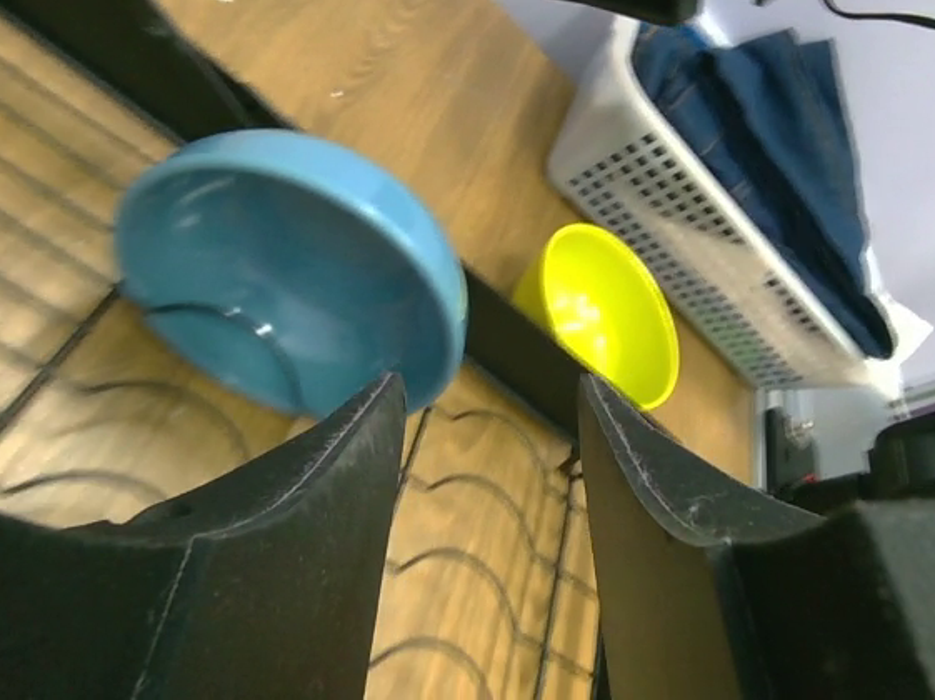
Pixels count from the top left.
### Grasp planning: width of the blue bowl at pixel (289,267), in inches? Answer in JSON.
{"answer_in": 4.2}

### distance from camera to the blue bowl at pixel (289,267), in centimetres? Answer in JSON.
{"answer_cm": 23.5}

